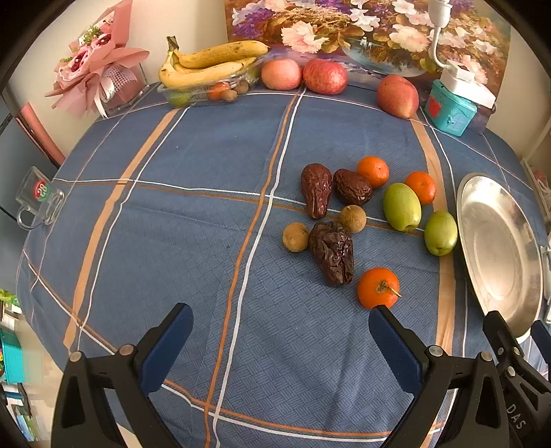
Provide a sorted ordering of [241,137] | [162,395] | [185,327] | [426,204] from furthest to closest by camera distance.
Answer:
[241,137] > [426,204] > [162,395] > [185,327]

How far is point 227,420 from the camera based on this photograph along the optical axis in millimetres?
130

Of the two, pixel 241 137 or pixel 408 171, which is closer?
pixel 408 171

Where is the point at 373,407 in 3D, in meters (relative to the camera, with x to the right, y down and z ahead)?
(0.082, 0.143, 0.127)

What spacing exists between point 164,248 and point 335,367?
197 millimetres

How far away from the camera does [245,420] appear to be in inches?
5.12

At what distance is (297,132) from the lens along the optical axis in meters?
0.251

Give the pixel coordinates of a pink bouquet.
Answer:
[100, 72]

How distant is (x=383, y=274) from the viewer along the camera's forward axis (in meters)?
0.150

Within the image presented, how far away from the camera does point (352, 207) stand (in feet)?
0.604

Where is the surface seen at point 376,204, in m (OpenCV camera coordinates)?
(0.103, -0.040, 0.204)

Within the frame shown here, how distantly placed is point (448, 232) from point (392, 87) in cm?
24.2

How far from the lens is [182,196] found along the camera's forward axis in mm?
222

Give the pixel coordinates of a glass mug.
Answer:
[39,201]

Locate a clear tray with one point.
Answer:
(195, 94)

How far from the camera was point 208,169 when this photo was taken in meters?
0.236

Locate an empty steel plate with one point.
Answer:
[499,248]

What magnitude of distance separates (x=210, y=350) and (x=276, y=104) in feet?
1.104

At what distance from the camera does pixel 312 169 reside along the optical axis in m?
0.191

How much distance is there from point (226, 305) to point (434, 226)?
0.685 ft

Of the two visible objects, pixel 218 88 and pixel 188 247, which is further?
pixel 218 88
